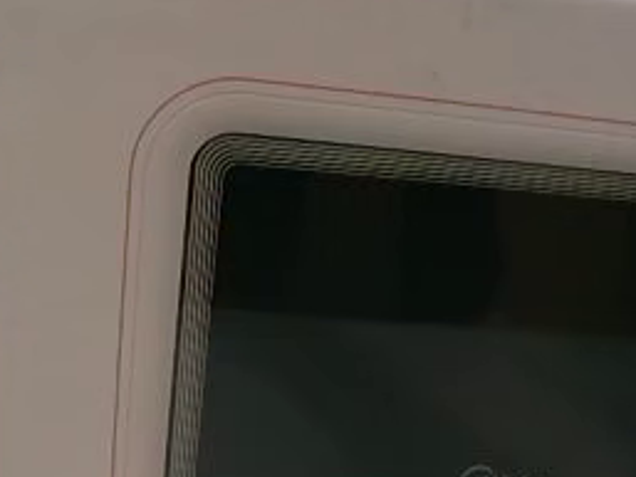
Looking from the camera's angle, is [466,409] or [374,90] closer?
[374,90]

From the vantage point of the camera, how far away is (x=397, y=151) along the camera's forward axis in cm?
27.3

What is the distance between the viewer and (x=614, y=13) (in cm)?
26.5

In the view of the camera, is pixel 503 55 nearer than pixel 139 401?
Yes

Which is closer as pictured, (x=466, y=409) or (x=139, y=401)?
(x=139, y=401)

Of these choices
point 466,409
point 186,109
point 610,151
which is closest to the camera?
point 186,109

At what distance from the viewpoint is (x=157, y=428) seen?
0.290 metres

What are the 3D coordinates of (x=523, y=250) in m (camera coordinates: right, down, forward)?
(0.062, 0.004, 0.293)

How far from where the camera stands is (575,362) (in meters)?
0.310

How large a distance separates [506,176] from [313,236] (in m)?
0.058

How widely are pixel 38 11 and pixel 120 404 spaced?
0.364 ft

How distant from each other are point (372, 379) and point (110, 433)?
0.080m

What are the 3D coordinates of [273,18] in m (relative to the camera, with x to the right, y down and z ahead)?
(-0.011, -0.055, 0.252)

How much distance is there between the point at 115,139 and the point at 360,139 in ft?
0.211

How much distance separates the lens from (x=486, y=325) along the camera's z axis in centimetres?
30.0

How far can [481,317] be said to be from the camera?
0.299m

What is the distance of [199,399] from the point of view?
0.293m

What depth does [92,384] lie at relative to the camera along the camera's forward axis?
280mm

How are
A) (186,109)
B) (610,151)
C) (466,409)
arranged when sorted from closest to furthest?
(186,109) → (610,151) → (466,409)

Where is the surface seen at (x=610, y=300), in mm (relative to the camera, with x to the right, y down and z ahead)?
(92, 20, 304)

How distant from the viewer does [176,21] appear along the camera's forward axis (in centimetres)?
24.9

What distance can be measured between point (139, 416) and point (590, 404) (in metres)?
0.145
